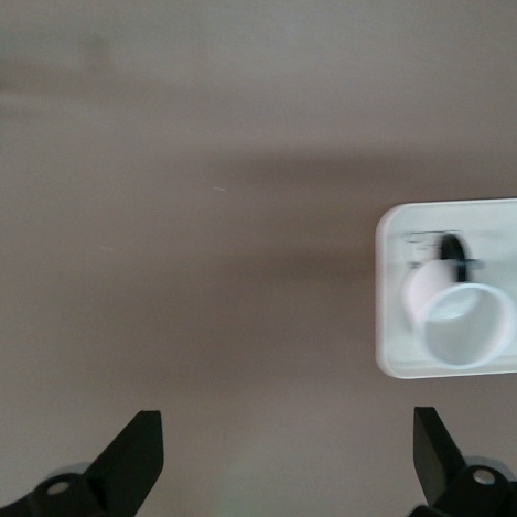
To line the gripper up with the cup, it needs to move 7.1 in right.
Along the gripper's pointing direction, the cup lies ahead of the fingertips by 12.8 in.
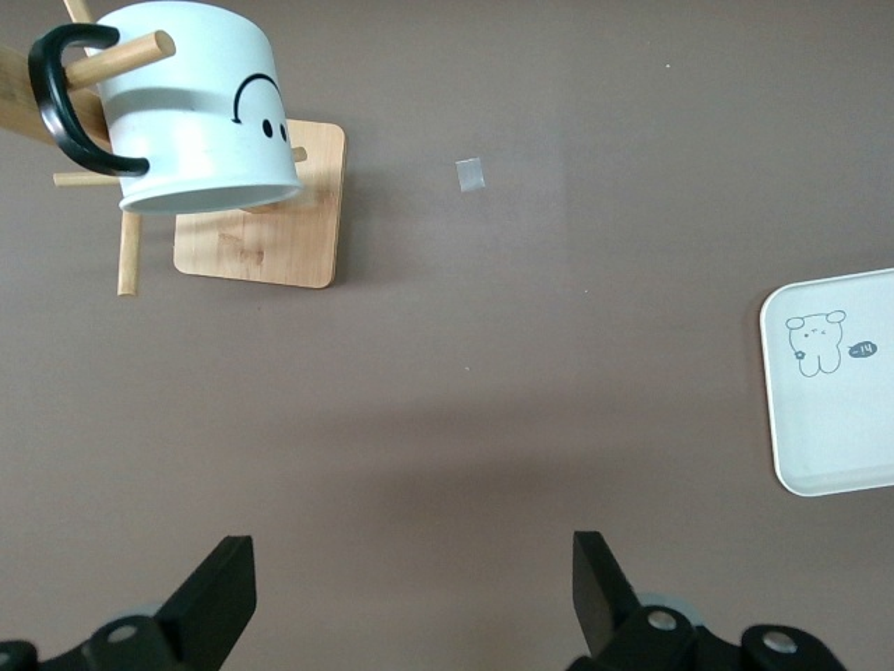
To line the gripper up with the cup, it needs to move 4.3 in left.
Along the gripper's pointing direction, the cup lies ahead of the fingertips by 4.1 in.
